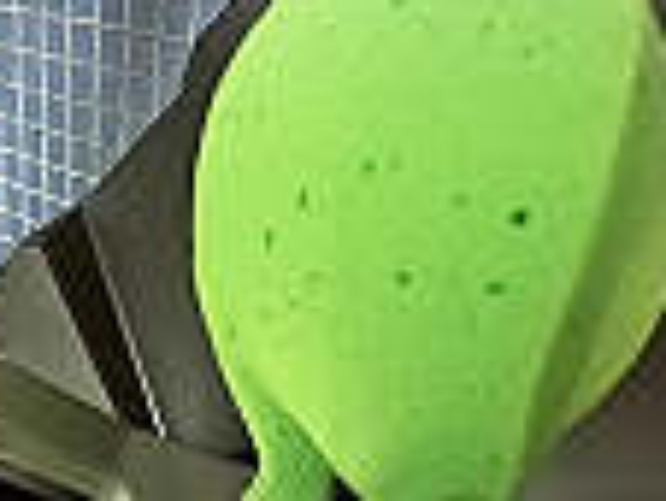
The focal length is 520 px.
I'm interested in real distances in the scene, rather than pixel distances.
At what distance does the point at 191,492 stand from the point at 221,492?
0.045ft

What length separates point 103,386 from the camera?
0.377 metres

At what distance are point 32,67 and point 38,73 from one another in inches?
0.51

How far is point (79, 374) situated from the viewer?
386 millimetres

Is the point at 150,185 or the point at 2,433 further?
the point at 150,185

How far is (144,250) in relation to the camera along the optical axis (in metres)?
0.381

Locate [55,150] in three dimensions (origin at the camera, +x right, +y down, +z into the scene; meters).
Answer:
(-0.412, -0.149, 0.740)

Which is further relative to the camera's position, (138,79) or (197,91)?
(138,79)

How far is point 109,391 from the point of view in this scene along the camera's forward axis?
1.239 feet

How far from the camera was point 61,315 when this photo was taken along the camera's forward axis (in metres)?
0.387

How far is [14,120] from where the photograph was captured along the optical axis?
764 millimetres

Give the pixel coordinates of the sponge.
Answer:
(439, 232)

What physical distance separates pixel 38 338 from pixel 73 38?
1.494 feet

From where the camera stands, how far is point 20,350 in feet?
1.390

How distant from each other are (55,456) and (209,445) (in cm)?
17.9

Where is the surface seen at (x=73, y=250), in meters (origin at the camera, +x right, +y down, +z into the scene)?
(-0.211, 0.000, 0.405)

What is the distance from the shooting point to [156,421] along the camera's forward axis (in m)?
0.382

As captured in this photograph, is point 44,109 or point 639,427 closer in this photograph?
point 639,427
